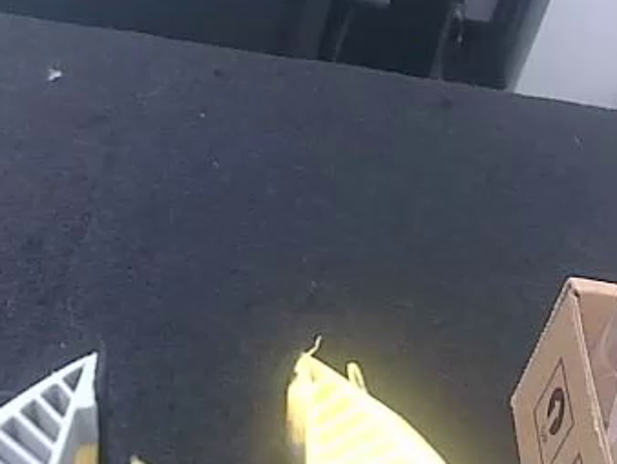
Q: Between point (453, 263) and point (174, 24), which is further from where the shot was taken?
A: point (174, 24)
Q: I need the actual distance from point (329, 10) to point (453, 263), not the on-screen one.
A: 362 mm
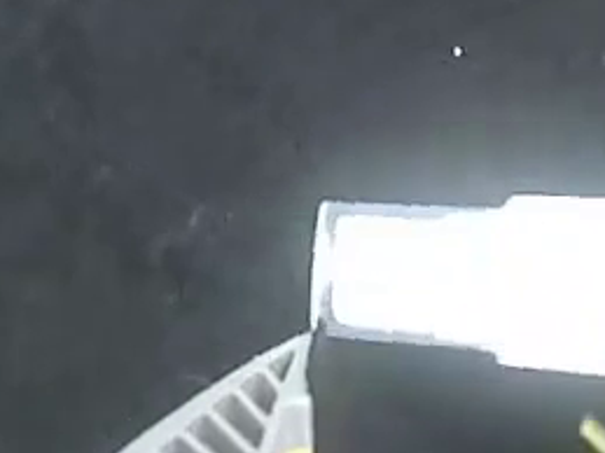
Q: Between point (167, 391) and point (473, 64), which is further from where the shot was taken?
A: point (167, 391)
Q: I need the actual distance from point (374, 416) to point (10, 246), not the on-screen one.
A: 56 mm
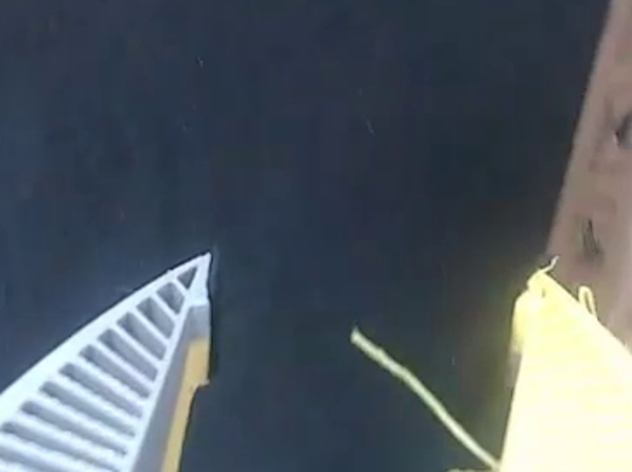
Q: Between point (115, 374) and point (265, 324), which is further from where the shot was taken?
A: point (265, 324)
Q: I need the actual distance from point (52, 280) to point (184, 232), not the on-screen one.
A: 39 mm
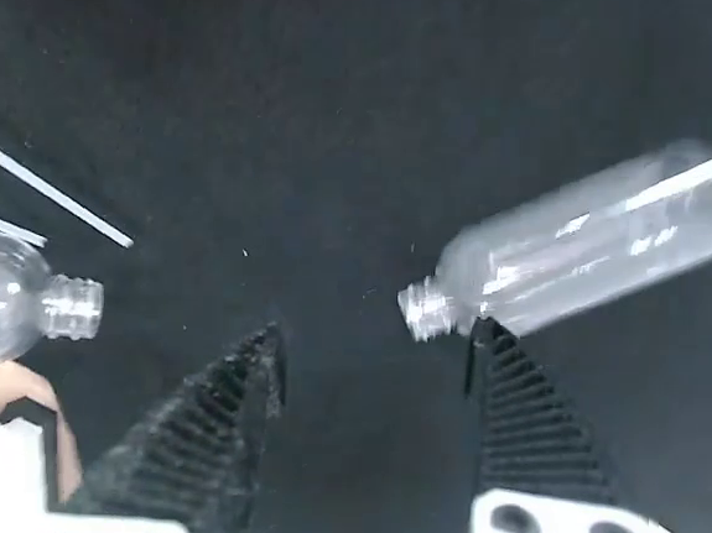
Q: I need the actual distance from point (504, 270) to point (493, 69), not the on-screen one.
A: 73 mm
